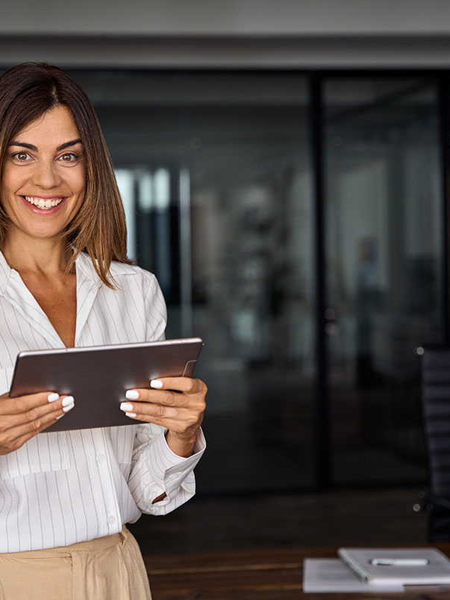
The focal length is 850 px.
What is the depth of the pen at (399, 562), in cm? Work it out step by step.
Edges: (370, 561), (428, 562)
Real span across the line of sight ~ 13.0 cm
Span in the image = sqrt((428 - 370)**2 + (562 - 561)**2) = 58 px
Depth = focal length * real span / span in the image = 850 * 13.0 / 58 = 190.5 cm
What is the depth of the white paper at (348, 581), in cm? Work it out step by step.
Edges: (302, 586), (403, 586)
Real span across the line of sight ~ 21.6 cm
Span in the image = 403 - 302 = 101 px
Depth = focal length * real span / span in the image = 850 * 21.6 / 101 = 181.8 cm
